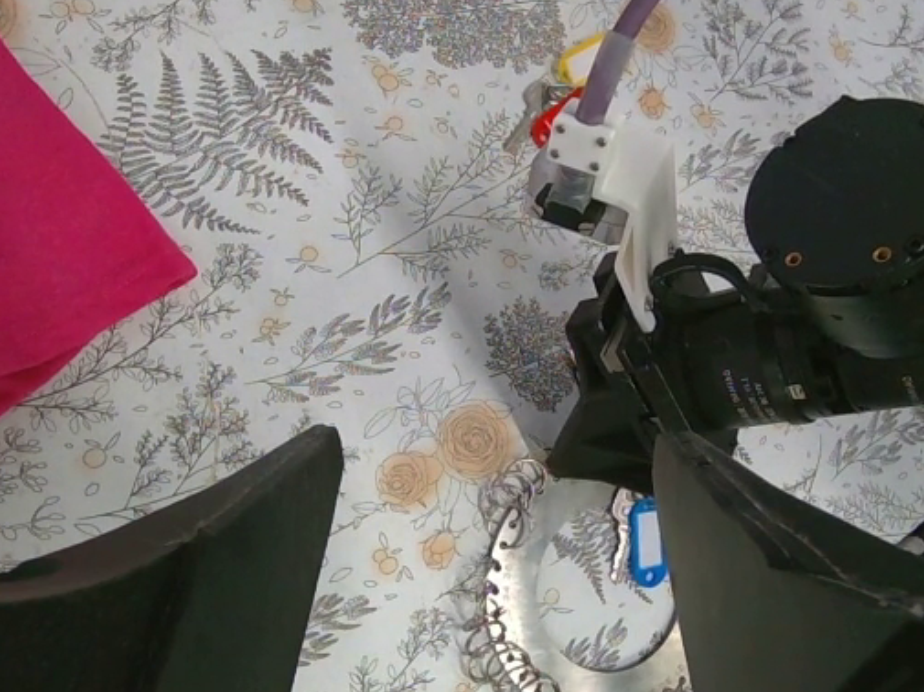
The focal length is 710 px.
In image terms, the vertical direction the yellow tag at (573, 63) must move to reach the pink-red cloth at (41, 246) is down.
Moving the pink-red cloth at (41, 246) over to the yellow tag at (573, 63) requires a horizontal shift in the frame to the right.
